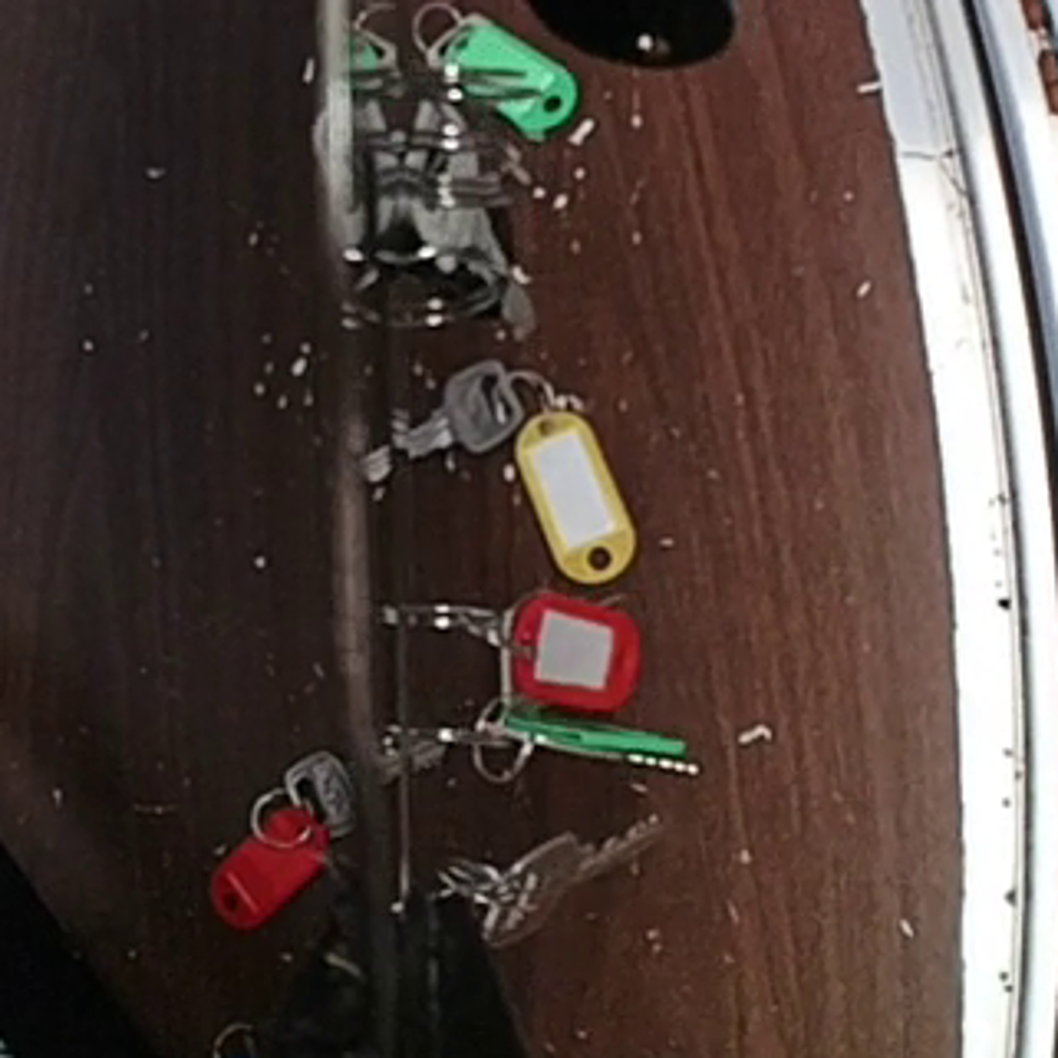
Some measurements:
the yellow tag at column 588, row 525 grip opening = 2.1 cm
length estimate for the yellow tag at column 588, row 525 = 4.8 cm
